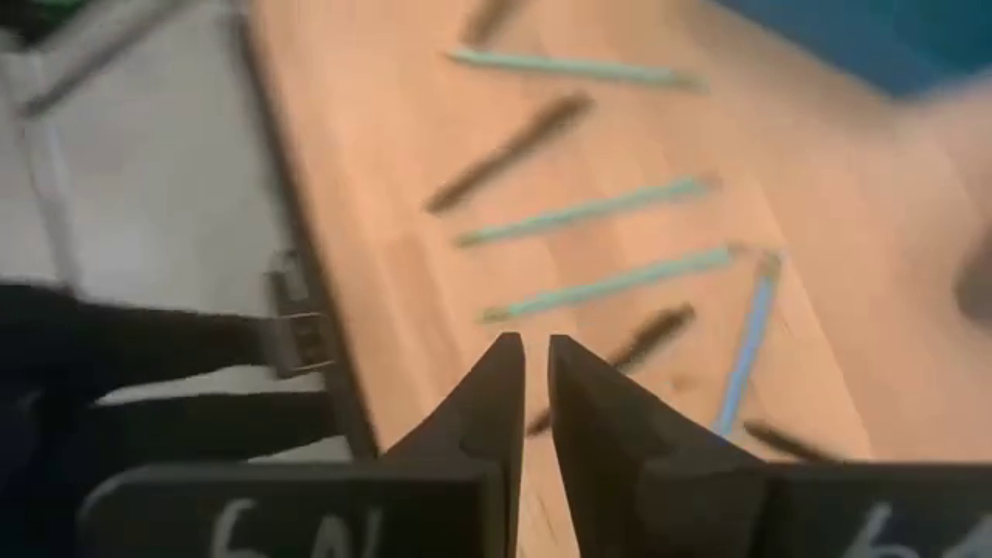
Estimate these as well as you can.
Operator: Should the gripper head left in the camera's view if it wants to get sideways closer to the light blue pencil @ (687, 186)?
Robot: no
Operator: With the camera's leftward direction counted as positive, is the sideways correction the gripper needs to line up with the light blue stick @ (755, 324) negative or positive?
Robot: negative
Operator: In standard image coordinates, is the x value of the light blue stick @ (755, 324) less than half the image width?
Robot: no
Operator: Measuring in pixels up from the bottom edge of the photo, is the light blue stick @ (755, 324) at a lesser height than the light blue pencil @ (687, 186)?
Robot: yes
